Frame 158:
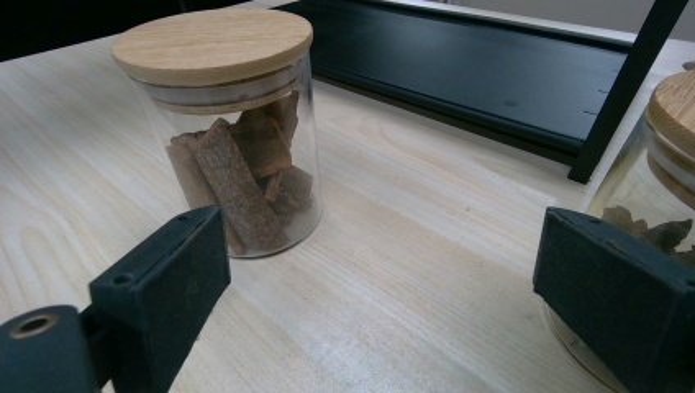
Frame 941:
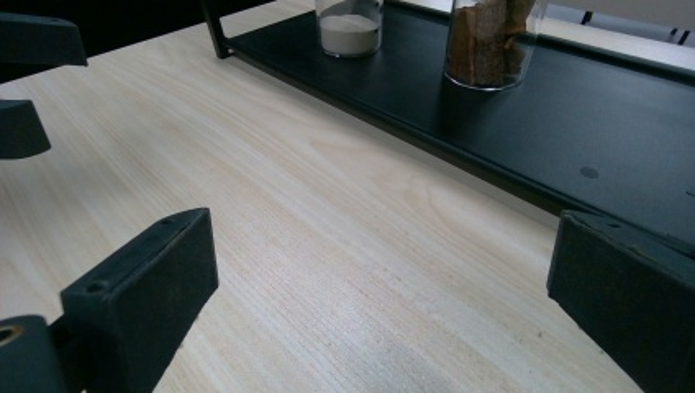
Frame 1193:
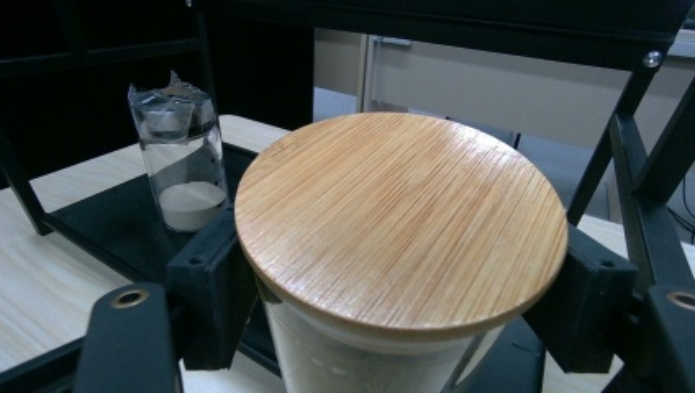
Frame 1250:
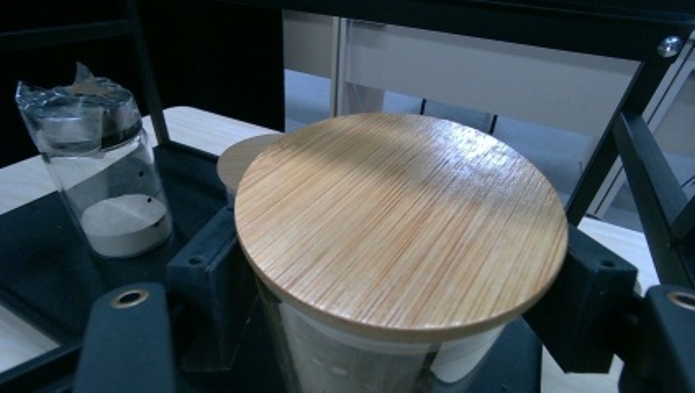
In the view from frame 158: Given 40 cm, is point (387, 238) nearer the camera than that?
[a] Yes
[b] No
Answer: [a]
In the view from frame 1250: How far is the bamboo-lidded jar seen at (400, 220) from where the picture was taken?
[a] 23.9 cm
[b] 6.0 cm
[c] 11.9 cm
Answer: [b]
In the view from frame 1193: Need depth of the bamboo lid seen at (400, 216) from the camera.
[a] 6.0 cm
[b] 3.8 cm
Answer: [a]
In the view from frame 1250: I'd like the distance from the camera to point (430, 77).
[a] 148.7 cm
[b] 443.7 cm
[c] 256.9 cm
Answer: [a]
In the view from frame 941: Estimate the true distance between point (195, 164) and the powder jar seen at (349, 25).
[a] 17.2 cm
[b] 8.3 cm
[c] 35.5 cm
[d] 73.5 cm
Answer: [a]
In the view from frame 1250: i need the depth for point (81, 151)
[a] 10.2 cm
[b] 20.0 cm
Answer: [b]
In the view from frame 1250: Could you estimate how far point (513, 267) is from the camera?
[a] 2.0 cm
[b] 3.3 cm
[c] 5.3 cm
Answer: [c]
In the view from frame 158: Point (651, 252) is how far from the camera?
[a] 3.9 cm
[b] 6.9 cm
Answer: [b]
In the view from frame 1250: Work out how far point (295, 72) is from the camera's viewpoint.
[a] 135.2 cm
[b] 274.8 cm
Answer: [b]
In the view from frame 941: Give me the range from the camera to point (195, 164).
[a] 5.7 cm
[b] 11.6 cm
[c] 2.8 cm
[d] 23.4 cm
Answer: [d]
